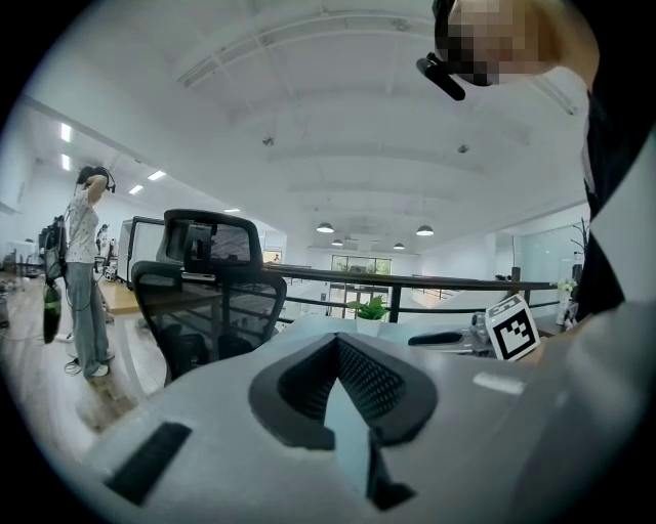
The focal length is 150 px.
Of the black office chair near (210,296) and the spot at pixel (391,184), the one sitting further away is the spot at pixel (391,184).
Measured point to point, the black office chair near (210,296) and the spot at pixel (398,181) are 4.5 metres apart.
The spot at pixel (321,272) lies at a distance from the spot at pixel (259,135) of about 3.2 metres.
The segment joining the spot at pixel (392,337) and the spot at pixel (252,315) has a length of 0.6 metres.
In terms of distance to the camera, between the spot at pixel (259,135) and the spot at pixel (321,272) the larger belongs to the spot at pixel (259,135).
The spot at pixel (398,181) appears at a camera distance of 3.7 metres.
